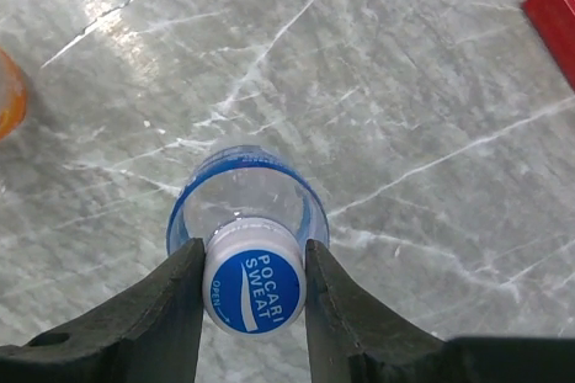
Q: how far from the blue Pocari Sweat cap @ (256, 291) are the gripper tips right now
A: I'd put it at 1.5 cm.
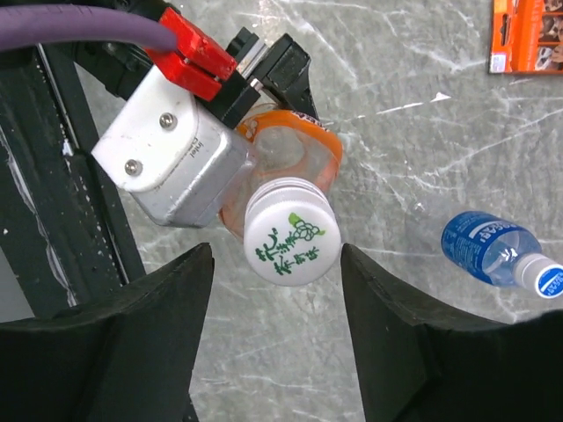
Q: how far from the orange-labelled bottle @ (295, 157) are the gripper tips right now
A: I'd put it at 4.1 cm.
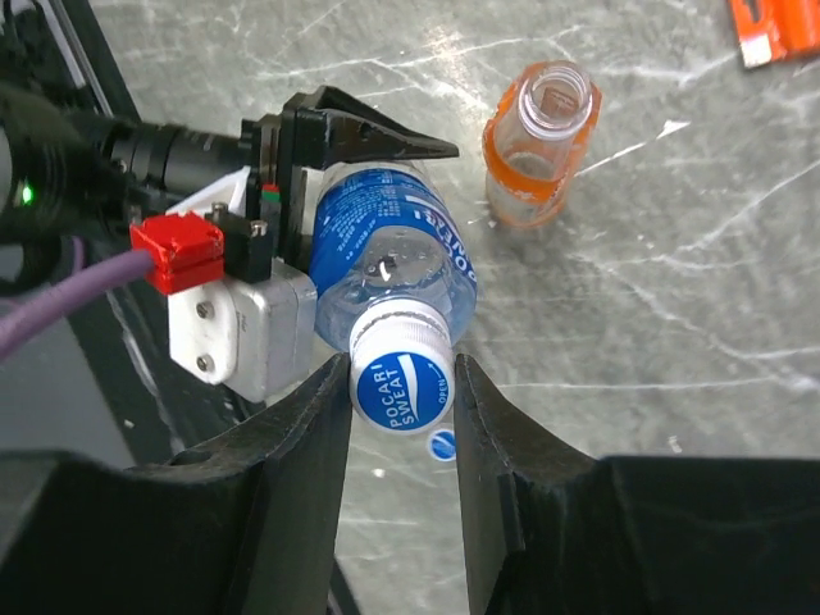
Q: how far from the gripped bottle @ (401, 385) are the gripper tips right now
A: I'd put it at 1.3 cm.
